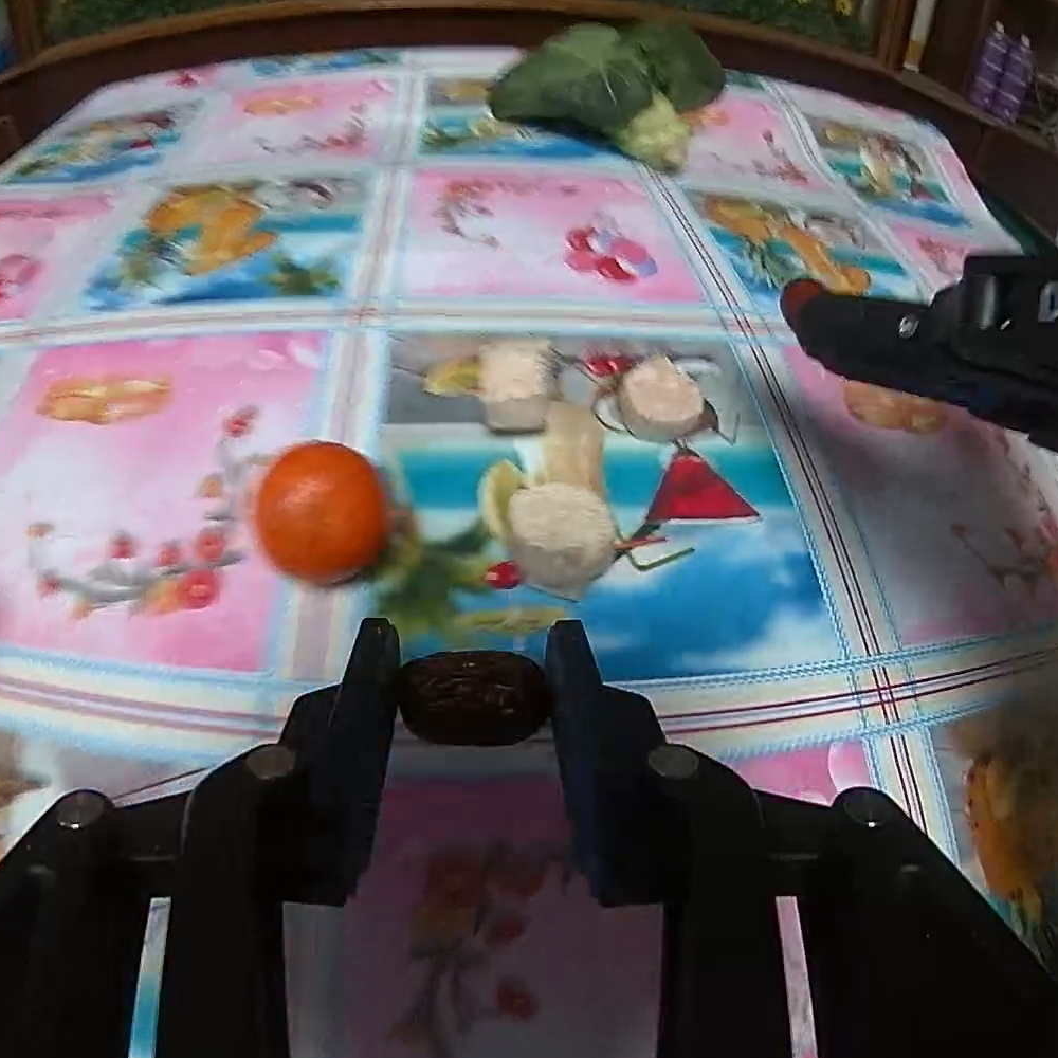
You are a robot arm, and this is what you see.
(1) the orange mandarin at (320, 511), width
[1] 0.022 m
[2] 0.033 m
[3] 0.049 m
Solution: [2] 0.033 m
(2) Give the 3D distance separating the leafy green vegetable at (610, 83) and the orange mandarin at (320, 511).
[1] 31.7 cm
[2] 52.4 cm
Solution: [1] 31.7 cm
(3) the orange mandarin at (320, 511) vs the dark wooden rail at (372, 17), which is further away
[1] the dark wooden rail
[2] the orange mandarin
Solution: [1] the dark wooden rail
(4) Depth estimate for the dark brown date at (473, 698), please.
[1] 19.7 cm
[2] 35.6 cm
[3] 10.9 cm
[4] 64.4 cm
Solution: [3] 10.9 cm
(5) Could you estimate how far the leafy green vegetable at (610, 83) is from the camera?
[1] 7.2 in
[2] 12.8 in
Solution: [2] 12.8 in
